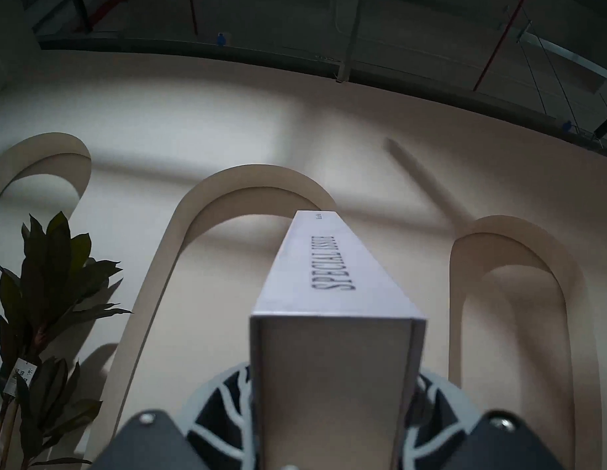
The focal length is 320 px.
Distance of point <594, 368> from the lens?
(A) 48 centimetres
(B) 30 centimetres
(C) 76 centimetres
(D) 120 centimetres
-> D
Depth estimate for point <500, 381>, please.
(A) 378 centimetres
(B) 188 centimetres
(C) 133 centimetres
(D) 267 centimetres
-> C
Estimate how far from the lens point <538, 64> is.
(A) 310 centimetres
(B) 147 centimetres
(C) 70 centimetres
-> A
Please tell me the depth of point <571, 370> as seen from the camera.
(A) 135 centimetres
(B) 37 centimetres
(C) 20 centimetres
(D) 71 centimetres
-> A
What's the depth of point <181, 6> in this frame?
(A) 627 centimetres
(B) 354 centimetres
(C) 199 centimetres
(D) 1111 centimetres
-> B
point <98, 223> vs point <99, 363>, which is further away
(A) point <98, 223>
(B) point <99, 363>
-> A
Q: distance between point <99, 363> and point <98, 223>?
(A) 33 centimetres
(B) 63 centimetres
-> B
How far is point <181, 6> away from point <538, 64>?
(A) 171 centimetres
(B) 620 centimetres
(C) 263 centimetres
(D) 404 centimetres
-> D
